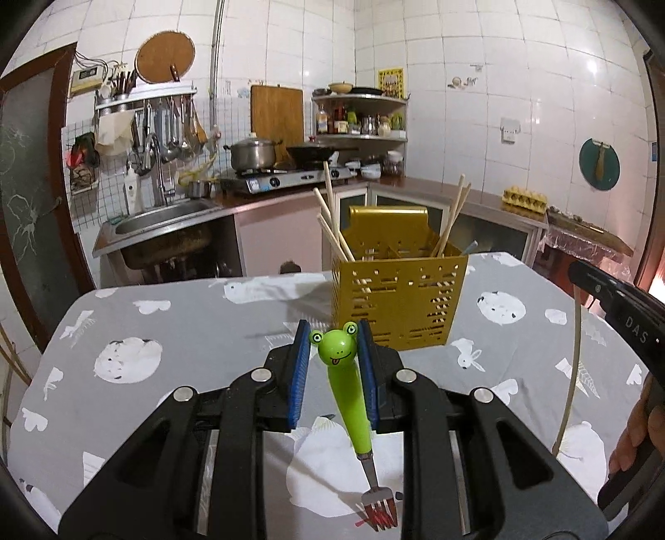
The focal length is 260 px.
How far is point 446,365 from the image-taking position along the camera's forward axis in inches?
10.96

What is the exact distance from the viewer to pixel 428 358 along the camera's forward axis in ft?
0.96

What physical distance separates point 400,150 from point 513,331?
1907 millimetres

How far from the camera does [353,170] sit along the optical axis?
6.313 feet

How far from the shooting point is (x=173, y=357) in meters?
0.27

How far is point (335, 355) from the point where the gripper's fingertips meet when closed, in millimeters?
22

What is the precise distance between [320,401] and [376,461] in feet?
0.29

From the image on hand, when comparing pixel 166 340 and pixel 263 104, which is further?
pixel 263 104

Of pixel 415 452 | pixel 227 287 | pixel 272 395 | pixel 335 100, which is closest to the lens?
pixel 415 452

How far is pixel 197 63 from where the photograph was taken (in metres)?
1.00

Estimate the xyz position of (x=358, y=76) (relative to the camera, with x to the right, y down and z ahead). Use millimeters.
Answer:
(240, -1710, 1864)

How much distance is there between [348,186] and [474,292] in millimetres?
1168

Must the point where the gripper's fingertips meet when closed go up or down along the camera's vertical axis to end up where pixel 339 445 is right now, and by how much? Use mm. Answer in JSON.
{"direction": "down", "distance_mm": 132}

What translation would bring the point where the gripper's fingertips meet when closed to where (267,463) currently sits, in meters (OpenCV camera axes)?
(-0.057, 0.142, 0.043)

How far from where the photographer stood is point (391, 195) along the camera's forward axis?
4.845 ft

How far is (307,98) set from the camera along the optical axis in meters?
1.65

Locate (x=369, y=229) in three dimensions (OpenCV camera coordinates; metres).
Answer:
(0.046, -0.043, 0.315)

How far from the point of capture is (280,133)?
1590mm

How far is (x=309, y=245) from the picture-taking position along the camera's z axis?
144.6 cm

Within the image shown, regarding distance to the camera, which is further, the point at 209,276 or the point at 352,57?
the point at 352,57

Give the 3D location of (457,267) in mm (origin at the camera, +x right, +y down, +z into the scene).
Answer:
(142, 3, 268)

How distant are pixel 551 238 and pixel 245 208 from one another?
1476 millimetres

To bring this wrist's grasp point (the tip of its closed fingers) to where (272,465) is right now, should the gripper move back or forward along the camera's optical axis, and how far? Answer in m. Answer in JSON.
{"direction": "forward", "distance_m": 0.041}

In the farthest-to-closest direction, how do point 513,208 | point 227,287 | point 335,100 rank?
1. point 335,100
2. point 513,208
3. point 227,287

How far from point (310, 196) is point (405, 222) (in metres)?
1.08

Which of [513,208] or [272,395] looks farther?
[513,208]

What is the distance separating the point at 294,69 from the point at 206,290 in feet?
5.97
